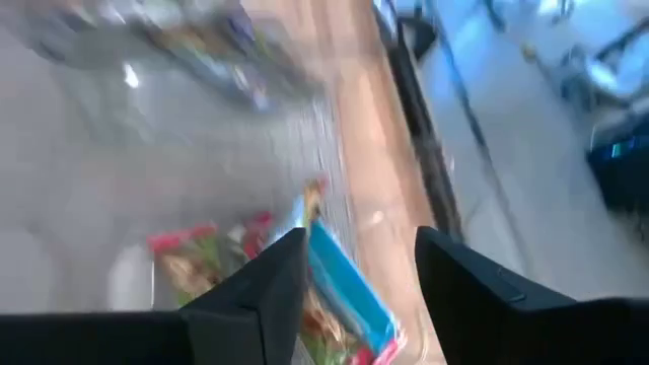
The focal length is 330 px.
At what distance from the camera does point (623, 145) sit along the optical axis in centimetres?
216.2

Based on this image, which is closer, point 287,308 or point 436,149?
point 287,308

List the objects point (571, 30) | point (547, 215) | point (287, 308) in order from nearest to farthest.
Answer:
point (287, 308) < point (547, 215) < point (571, 30)

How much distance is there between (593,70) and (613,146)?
75.7 centimetres

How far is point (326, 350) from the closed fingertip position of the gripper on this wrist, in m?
0.136

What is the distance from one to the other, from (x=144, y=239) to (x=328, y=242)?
0.415 feet

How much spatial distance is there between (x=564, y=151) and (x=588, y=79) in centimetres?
78.3

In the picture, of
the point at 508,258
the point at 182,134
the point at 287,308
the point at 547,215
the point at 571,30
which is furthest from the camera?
the point at 571,30

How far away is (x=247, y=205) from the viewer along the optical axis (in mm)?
260

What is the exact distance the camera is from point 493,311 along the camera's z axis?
0.062 meters

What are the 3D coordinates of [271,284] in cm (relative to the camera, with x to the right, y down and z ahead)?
(-1.2, 2.1, 6.7)

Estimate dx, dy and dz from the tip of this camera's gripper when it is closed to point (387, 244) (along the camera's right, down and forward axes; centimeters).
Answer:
(4.2, 3.8, 19.1)

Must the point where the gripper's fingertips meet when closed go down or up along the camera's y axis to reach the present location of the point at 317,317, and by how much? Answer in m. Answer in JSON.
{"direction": "down", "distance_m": 0.072}

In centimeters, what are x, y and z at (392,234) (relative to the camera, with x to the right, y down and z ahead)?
(5.9, 4.9, 30.7)

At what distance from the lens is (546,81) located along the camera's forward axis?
2572mm

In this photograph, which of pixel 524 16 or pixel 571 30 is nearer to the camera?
pixel 524 16

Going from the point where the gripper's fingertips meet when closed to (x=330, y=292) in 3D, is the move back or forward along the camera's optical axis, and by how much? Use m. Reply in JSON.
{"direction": "forward", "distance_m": 0.125}

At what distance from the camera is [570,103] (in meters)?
2.579

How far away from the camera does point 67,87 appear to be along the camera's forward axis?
238 millimetres

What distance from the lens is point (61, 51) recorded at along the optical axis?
0.247 meters

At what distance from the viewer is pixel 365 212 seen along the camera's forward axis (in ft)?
1.000

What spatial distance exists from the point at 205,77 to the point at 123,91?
6.5 cm

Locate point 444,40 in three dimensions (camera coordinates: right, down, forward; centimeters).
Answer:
(77.7, -96.7, 222.1)

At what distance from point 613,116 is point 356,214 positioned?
3193 mm

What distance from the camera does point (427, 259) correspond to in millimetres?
91

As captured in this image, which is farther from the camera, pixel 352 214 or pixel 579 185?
pixel 579 185

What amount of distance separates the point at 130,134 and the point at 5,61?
3.68 inches
